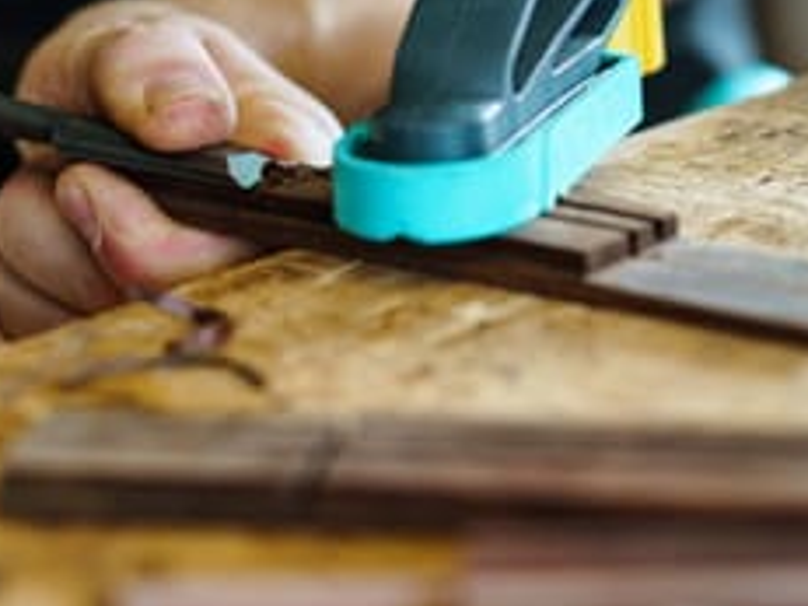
Depth difference? pixel (466,173) vs. pixel (466,513). Give it in cm. Leave out the unit.
=> 10
Let me know the depth of the teal clamp at (487,173). Give it in cm. Leave out the unit.
=> 77
Please report the distance between the lens and the dark wood slat at (571,260). Give it in cm. Leave out the unit.
=> 75
